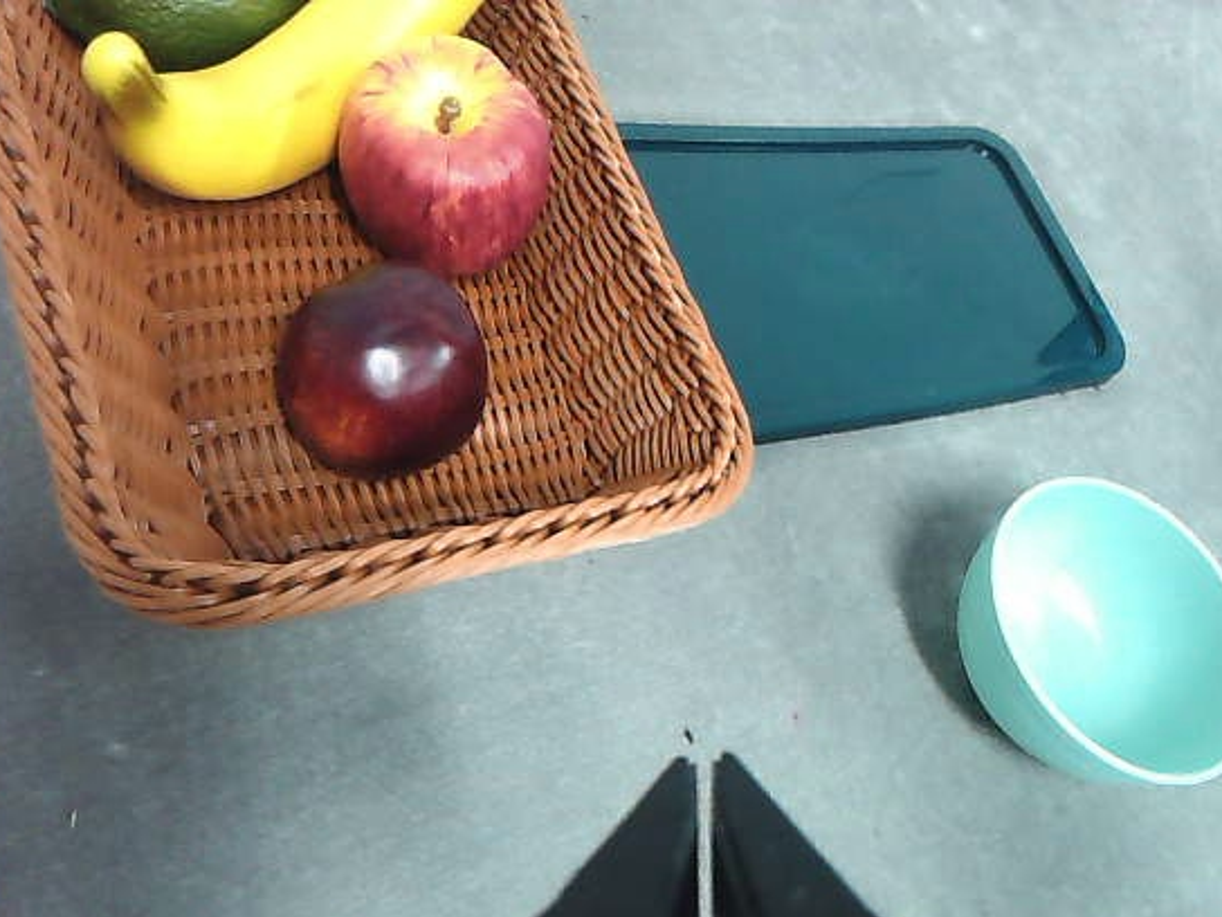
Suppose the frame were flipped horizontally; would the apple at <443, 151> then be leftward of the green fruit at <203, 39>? yes
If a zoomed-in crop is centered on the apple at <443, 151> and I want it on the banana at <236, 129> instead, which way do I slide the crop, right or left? left
